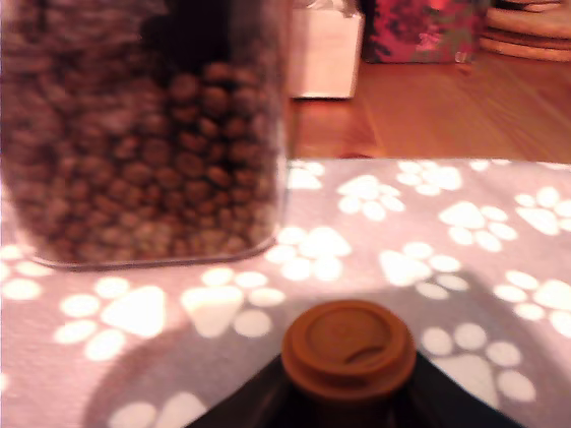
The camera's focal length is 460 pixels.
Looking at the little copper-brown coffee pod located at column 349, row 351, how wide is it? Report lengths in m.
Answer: 0.027 metres
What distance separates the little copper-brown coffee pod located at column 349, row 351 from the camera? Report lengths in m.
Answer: 0.102 metres
